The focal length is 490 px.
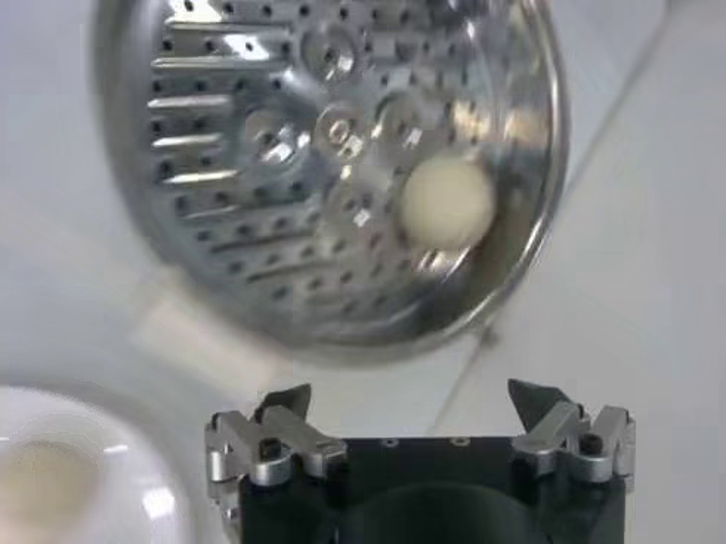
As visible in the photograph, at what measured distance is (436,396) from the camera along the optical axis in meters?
0.568

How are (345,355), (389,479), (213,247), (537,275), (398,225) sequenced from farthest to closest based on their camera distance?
(537,275) → (398,225) → (213,247) → (345,355) → (389,479)

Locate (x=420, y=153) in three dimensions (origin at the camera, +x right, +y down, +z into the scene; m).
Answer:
(0.045, -0.091, 0.374)

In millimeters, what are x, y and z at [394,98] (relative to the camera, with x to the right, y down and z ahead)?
(24, -129, 365)

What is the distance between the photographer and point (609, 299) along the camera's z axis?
542mm

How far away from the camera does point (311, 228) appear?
1.151ft

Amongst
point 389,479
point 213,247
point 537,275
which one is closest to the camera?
point 389,479

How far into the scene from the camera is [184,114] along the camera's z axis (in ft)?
1.014

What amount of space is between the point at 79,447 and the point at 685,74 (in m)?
0.784

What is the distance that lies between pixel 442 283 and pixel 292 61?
0.192 m

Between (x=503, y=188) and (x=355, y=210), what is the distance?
122 millimetres

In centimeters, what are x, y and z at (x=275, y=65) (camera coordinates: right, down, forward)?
(-5.8, -13.7, 33.0)

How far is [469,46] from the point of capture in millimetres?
385

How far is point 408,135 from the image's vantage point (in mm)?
371

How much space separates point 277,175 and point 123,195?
0.095 metres

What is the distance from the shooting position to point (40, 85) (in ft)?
1.324

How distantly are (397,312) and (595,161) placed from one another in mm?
420

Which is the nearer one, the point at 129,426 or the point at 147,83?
the point at 147,83

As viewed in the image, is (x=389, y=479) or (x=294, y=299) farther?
(x=294, y=299)

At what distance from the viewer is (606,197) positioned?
0.581m

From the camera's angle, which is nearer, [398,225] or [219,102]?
[219,102]

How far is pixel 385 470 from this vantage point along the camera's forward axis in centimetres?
14.9

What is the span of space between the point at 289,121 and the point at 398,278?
14.0cm
